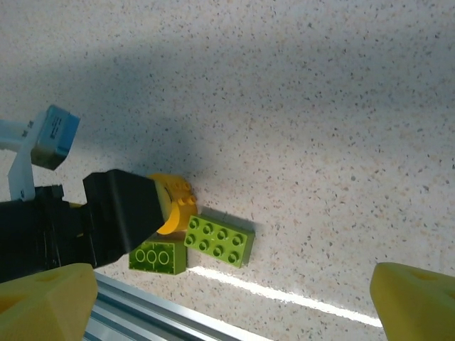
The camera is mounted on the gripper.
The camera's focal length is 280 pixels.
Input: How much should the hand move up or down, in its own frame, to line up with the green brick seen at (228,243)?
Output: Down: 9.8 cm
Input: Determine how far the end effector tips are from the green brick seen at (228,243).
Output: About 16.4 cm
